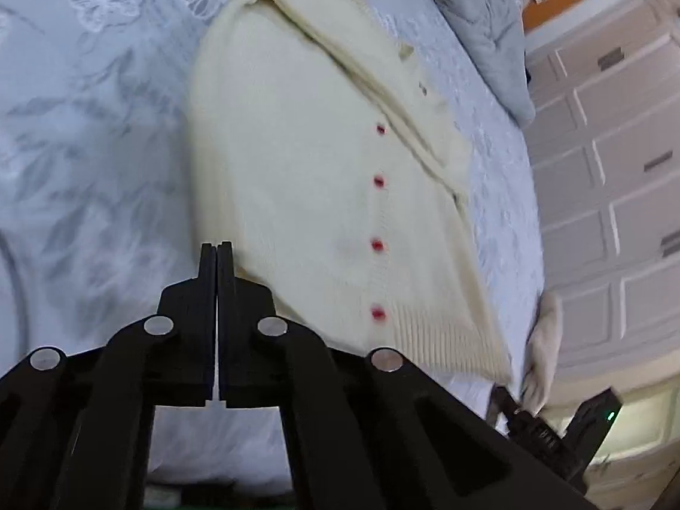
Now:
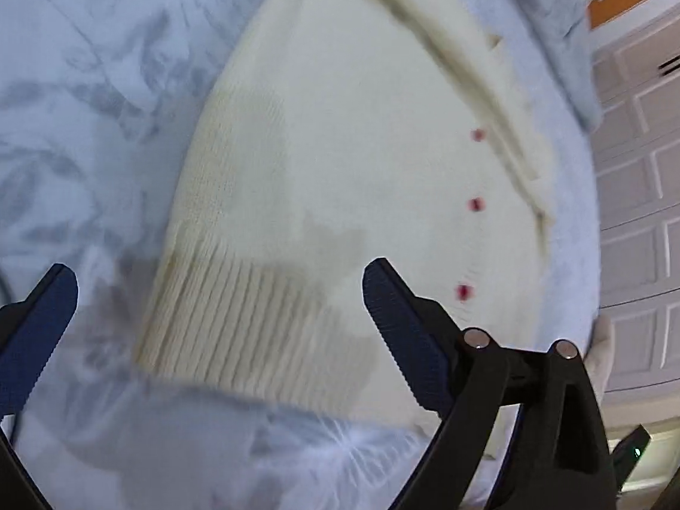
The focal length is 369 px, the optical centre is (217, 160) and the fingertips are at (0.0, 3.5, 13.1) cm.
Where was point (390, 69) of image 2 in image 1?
[299, 82]
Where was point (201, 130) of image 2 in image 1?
[159, 134]
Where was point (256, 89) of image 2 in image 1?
[196, 105]
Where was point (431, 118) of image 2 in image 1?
[335, 118]
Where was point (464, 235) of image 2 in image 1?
[371, 206]
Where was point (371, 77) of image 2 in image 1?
[281, 90]
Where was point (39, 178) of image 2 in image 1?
[55, 160]
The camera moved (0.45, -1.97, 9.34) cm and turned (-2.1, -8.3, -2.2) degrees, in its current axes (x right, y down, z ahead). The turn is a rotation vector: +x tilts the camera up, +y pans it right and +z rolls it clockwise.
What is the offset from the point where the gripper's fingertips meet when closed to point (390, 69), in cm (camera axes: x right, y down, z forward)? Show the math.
In image 1: (299, 82)
Lens distortion: too large to triangulate
Depth by eye: about 26.4 cm
Right of the camera: about 13.8 cm
Down from the camera: about -7.3 cm
Offset = (right, down, depth) - fingertips = (13.8, -7.3, 26.4) - (0.0, 3.5, 13.1) = (13.8, -10.8, 13.3) cm
Between the fingers? no
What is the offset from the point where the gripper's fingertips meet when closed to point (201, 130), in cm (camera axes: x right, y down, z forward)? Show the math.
In image 1: (159, 134)
Lens distortion: too large to triangulate
Depth by eye: about 16.5 cm
Right of the camera = (x - centre x) * depth / focal length = (201 - 217) * 16.5 / 369 = -0.7 cm
Down from the camera = (y - centre y) * depth / focal length = (130 - 160) * 16.5 / 369 = -1.3 cm
Offset = (right, down, depth) - fingertips = (-0.7, -1.3, 16.5) - (0.0, 3.5, 13.1) = (-0.7, -4.8, 3.4) cm
Between the fingers? no
